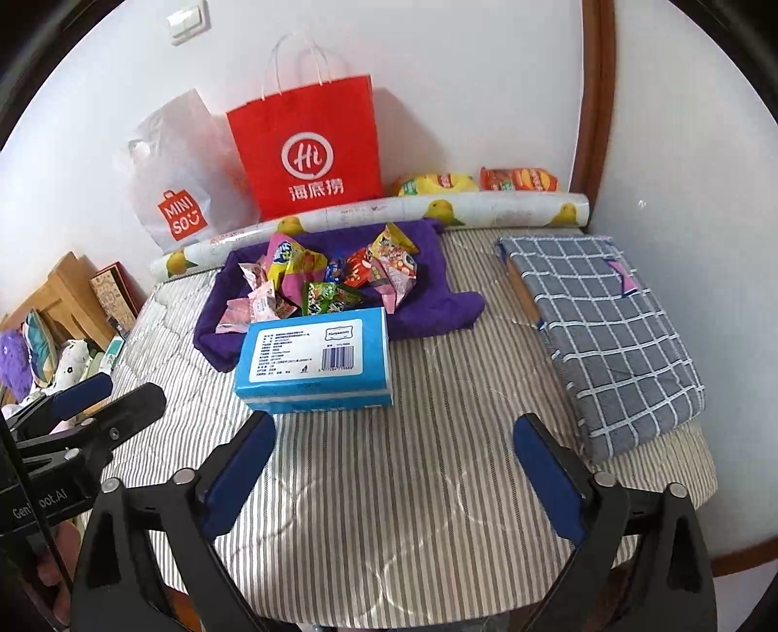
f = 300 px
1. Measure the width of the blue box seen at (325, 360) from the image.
Approximately 3.8 inches.
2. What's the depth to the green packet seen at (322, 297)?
Approximately 13.5 inches.
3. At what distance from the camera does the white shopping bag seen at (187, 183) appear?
Approximately 14.5 inches.
